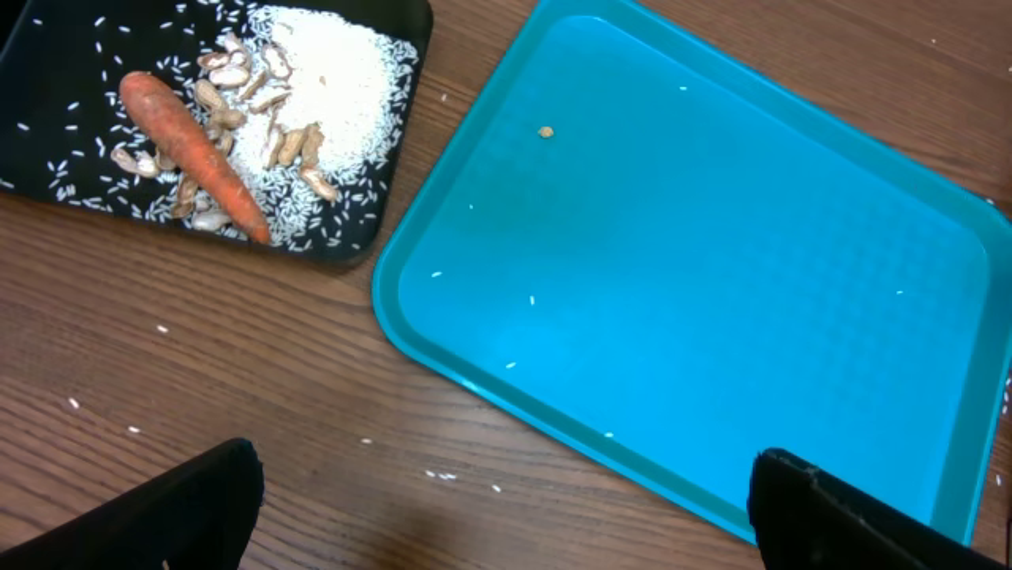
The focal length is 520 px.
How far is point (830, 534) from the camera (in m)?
0.07
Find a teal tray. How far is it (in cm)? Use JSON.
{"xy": [690, 276], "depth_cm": 34.9}
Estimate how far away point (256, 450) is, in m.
0.29
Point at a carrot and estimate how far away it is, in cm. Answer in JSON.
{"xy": [155, 110], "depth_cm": 28.8}
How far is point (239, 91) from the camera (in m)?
0.32
